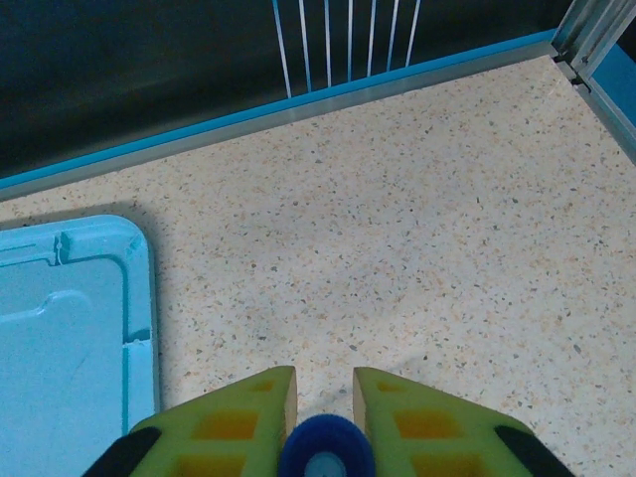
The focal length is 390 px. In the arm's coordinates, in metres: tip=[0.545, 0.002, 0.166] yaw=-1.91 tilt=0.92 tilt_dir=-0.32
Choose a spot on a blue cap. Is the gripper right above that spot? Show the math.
Blue cap: pixel (327, 448)
Spot straight below the gripper: (332, 416)
Error right in the image ≈ 0.001 m
Error up in the image ≈ -0.013 m
Image right, in the arm's axes = (cos(yaw), sin(yaw)) = (cos(-1.91), sin(-1.91)) = (-0.333, -0.943)
Image up, in the arm's axes = (-sin(yaw), cos(yaw)) = (0.943, -0.333)
Move = error right · image right + error up · image up = 0.001 · (-0.333, -0.943) + (-0.013) · (0.943, -0.333) = (-0.013, 0.003) m
New position = tip + move = (0.545, 0.002) + (-0.013, 0.003) = (0.532, 0.005) m
Distance to move = √((-0.013)² + 0.003²) = 0.013 m
Lined up (within 0.02 m)? 0.013 < 0.02, so yes
